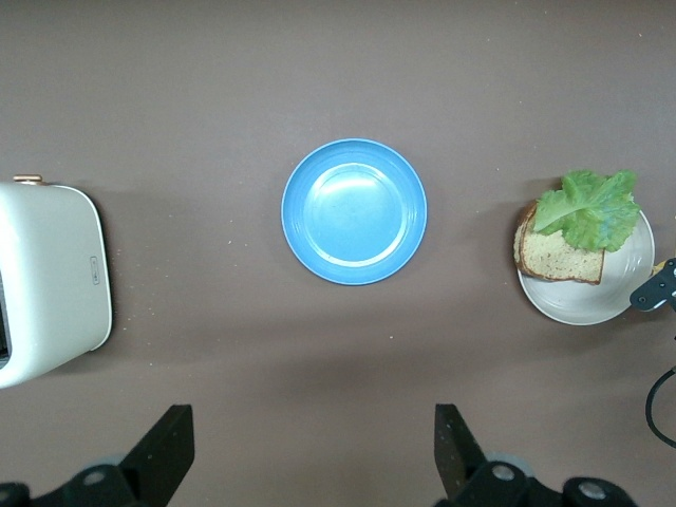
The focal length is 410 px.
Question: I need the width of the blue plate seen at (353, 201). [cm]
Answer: Approx. 19.9 cm

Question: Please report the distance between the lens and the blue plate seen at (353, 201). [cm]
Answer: Approx. 57.5 cm

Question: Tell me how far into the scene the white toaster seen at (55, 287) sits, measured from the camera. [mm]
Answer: Approx. 457 mm

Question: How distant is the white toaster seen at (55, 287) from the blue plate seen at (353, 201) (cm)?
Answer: Approx. 37.6 cm

